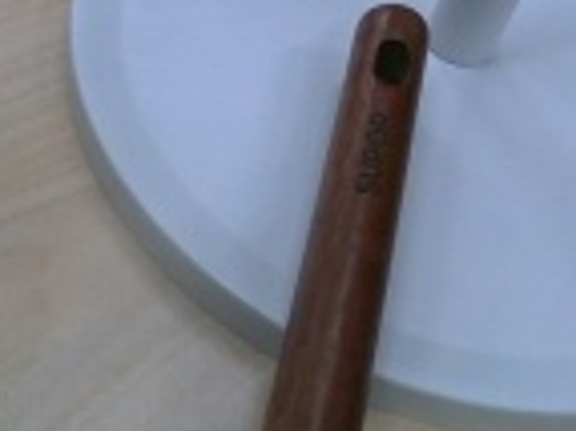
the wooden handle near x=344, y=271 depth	177 millimeters
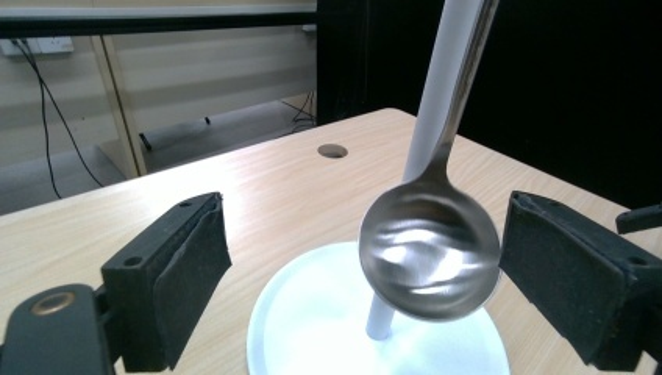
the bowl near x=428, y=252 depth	162 millimeters
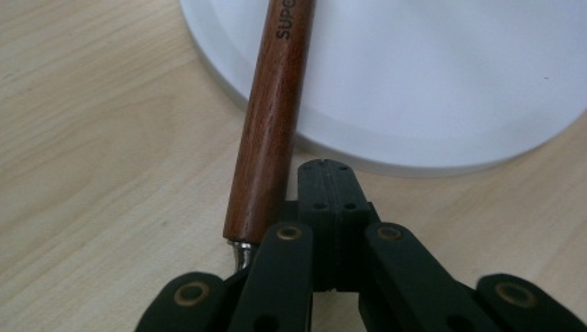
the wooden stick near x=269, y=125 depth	87 millimeters
